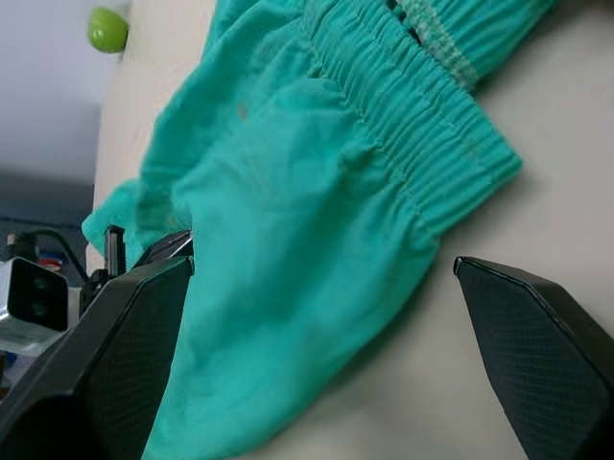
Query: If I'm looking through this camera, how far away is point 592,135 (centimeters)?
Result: Close to 8.2 centimeters.
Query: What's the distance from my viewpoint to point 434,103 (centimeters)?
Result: 9.9 centimeters or so.
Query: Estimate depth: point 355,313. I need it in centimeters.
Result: About 10.9 centimeters.
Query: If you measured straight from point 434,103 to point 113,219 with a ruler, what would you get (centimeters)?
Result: Looks like 26.7 centimeters.
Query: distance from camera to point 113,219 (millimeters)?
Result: That's 291 millimeters.
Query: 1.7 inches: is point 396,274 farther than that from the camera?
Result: yes
